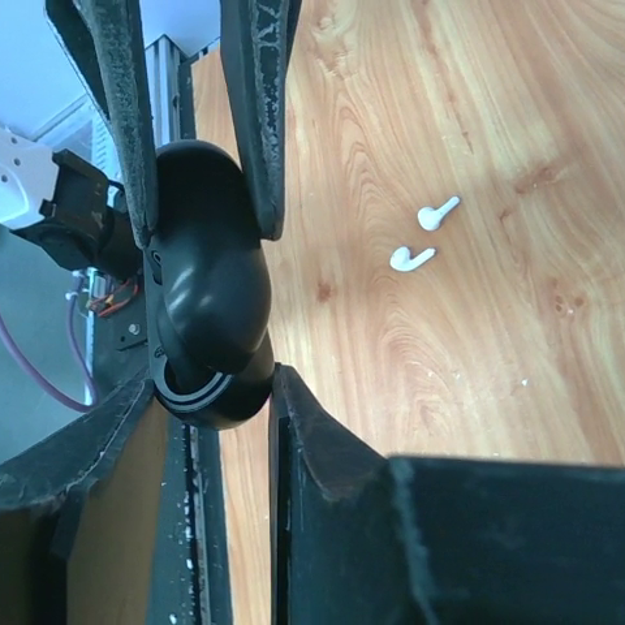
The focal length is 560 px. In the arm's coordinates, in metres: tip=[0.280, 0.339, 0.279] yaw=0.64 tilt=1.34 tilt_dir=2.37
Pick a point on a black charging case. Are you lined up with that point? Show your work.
Black charging case: pixel (206, 280)
Spot straight below the gripper: (460, 477)
Offset right in the image ≈ 0.027 m, ignoring height (the point only appears left of the landing spot because of the viewpoint)
Offset up in the image ≈ 0.006 m
Image right, in the arm's axes = (cos(yaw), sin(yaw)) = (cos(0.64), sin(0.64)) = (0.802, 0.597)
Image up, in the arm's axes = (-sin(yaw), cos(yaw)) = (-0.597, 0.802)
Move = offset right · image right + offset up · image up = 0.027 · (0.802, 0.597) + 0.006 · (-0.597, 0.802) = (0.018, 0.021) m
Goal = tip + move = (0.280, 0.339) + (0.018, 0.021) = (0.298, 0.360) m
Distance to move = √(0.018² + 0.021²) = 0.028 m
Lined up (within 0.02 m)? 0.028 ≥ 0.02, so no
